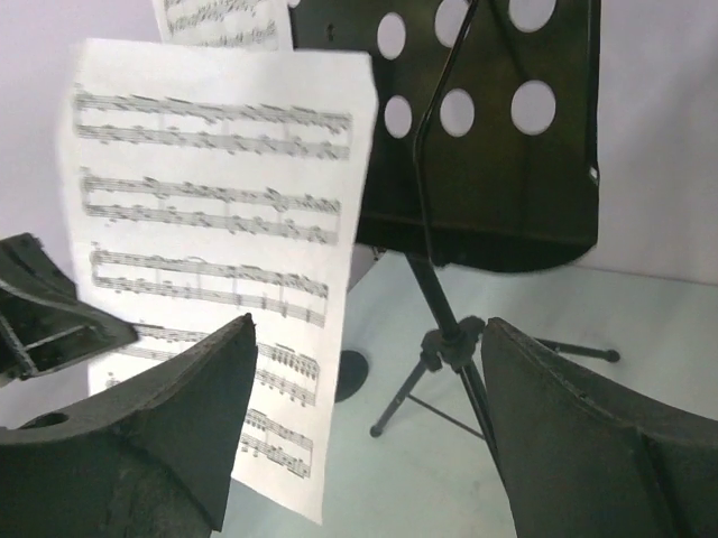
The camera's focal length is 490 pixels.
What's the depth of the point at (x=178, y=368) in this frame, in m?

0.101 m

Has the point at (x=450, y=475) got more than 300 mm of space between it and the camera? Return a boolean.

True

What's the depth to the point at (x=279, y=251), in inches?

11.7 in

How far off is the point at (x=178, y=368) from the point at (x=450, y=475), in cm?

62.9 cm

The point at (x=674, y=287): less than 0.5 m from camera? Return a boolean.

False

